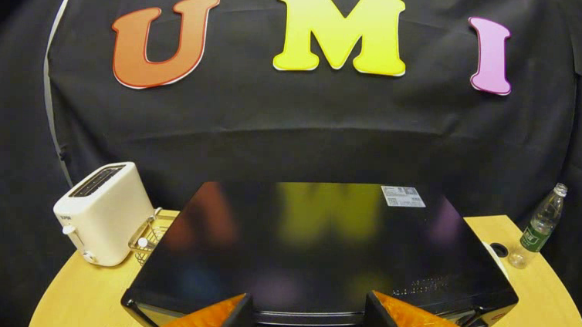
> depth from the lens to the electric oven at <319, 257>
Its depth is about 175 millimeters.
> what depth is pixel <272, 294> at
Approximately 143 millimeters.
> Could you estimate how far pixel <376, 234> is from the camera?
Approximately 197 millimeters.
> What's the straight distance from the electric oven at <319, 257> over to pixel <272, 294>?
That's roughly 50 millimeters.
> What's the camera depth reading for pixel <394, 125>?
It's roughly 570 millimeters from the lens.
